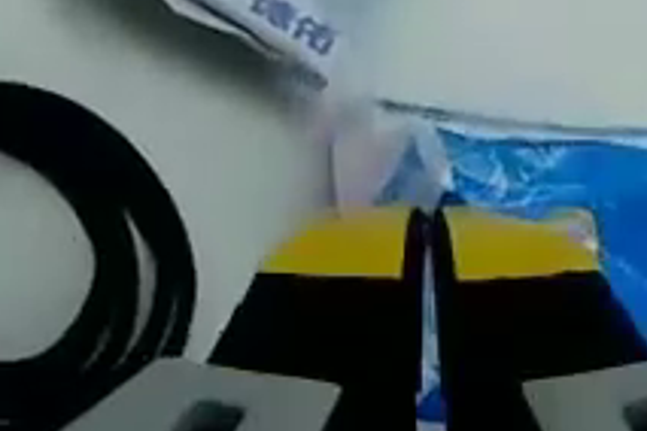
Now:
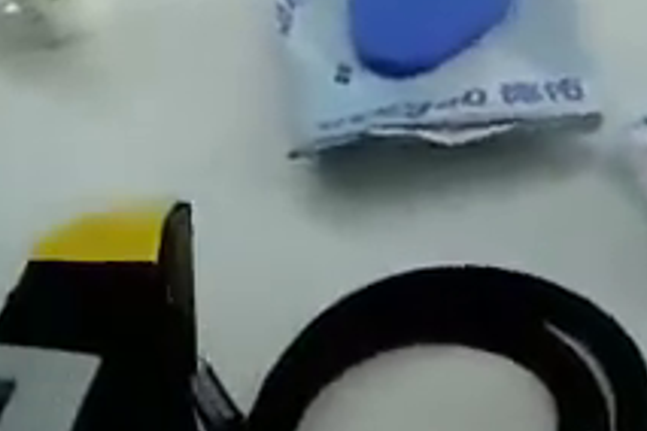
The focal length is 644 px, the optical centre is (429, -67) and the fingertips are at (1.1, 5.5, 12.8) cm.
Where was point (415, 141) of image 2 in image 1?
out of view
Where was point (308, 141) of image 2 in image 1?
out of view
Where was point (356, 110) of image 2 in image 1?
out of view
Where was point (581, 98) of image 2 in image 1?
[323, 52]
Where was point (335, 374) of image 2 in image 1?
out of view
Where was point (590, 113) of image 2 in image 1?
[315, 71]
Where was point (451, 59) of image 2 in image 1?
out of view
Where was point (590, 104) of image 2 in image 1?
[323, 63]
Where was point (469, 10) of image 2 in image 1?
out of view
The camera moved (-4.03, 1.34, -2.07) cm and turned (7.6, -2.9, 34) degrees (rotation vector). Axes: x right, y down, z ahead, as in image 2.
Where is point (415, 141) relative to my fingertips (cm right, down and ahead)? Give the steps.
Same point in image 1: out of view, so can't triangulate
Depth by eye ≈ 22.3 cm
Right of the camera ≈ -0.5 cm
Down from the camera ≈ 7.5 cm
From the fingertips = (right, down, depth) − fingertips = (-0.5, 7.5, 22.3) − (1.1, 5.5, 12.8) = (-1.6, 2.0, 9.5) cm
Would the fingertips close on that exact spot? no
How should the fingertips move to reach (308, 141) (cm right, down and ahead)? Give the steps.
Same point in image 1: out of view, so can't triangulate
Depth by eye ≈ 20.3 cm
Right of the camera ≈ -4.0 cm
Down from the camera ≈ 6.9 cm
From the fingertips = (right, down, depth) − fingertips = (-4.0, 6.9, 20.3) − (1.1, 5.5, 12.8) = (-5.1, 1.4, 7.5) cm
Would the fingertips close on that exact spot? no
